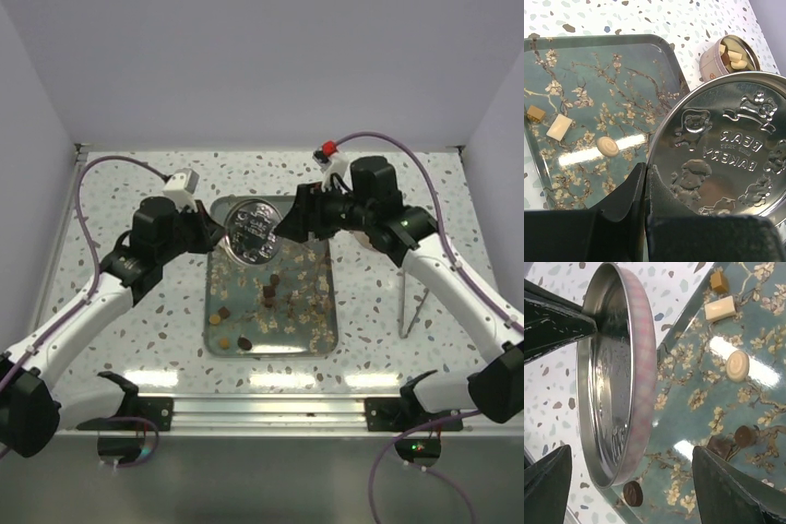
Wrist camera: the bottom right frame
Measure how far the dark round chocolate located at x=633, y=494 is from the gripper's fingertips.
From the end effector fingertips to the dark round chocolate located at x=633, y=494 it is 29.0 cm.
